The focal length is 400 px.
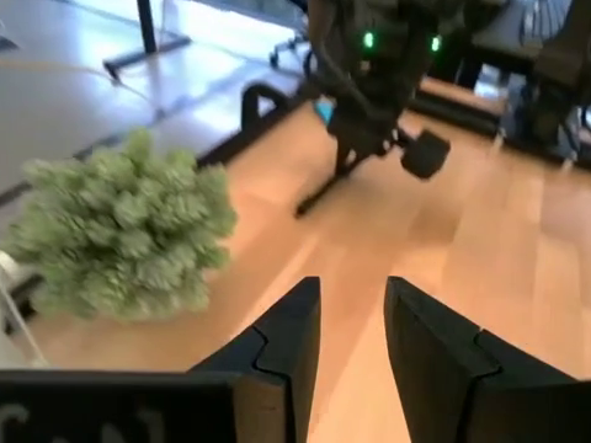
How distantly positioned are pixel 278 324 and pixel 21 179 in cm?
194.3

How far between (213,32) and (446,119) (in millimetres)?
2940

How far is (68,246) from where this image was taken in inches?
9.59

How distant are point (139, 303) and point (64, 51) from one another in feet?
9.619

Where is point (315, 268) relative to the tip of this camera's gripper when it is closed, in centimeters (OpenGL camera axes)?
(0.6, -2.7, -28.6)

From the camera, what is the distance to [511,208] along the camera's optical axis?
0.504 meters

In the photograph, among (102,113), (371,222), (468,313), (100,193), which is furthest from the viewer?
(102,113)

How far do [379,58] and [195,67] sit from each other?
256.3cm

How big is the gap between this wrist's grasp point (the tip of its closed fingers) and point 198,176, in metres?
0.208

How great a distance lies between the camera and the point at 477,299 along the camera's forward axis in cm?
38.7

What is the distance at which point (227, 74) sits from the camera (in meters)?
2.618

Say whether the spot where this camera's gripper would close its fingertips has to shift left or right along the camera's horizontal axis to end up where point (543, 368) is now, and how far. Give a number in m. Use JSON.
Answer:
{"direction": "right", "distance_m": 0.023}

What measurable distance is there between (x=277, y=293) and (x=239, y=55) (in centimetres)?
281.8

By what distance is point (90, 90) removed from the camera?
2.263m

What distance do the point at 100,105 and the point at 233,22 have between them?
1665mm

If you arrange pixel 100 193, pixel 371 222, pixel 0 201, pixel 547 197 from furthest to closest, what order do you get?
pixel 0 201, pixel 547 197, pixel 371 222, pixel 100 193

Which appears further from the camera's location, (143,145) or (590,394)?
(143,145)

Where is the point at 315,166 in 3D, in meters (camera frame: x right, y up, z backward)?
(0.028, 0.072, -0.528)

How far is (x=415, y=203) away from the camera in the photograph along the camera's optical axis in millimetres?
492

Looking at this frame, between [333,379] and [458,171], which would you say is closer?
[333,379]

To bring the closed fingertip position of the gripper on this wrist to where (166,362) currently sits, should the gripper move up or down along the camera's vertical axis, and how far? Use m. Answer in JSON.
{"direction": "down", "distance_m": 0.088}

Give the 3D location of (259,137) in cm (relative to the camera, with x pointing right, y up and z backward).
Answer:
(-5.0, 11.8, -56.3)

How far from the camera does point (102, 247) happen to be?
0.255 meters

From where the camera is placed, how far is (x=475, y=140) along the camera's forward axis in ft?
2.070

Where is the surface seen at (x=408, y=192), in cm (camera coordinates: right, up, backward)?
(14.5, 3.7, -50.8)

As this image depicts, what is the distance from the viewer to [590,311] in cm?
39.0
